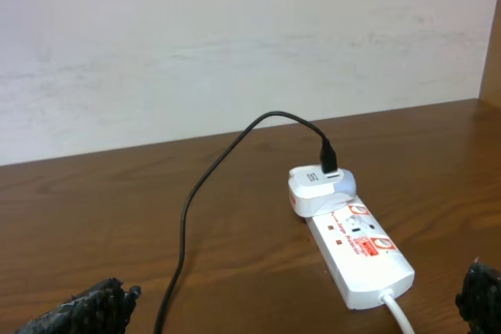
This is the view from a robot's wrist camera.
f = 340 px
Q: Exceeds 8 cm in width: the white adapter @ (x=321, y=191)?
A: no
